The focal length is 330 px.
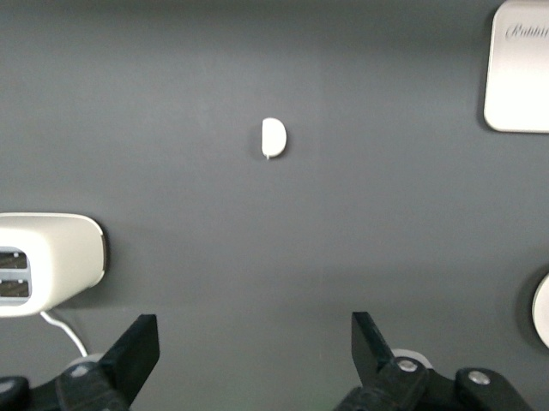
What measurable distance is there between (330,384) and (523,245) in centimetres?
45.8

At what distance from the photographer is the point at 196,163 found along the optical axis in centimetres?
61.4

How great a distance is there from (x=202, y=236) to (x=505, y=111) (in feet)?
1.971

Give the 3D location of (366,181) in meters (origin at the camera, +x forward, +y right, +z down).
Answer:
(0.614, 0.165, -0.052)

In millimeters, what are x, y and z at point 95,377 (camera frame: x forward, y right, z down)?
(102, -56, 52)

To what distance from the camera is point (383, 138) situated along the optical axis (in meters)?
0.606

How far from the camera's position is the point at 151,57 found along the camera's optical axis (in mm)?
594

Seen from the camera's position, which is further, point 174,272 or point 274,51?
point 174,272

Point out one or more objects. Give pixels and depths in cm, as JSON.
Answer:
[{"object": "white toaster", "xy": [47, 261], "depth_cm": 47.5}]

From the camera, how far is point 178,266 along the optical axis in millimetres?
634

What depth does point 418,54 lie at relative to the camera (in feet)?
1.936

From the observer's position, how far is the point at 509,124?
0.599 meters

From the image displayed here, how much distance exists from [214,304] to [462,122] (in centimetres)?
57.3

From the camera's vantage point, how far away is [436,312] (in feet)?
2.093

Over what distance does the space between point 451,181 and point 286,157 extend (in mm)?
309

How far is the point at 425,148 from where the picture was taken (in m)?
0.607
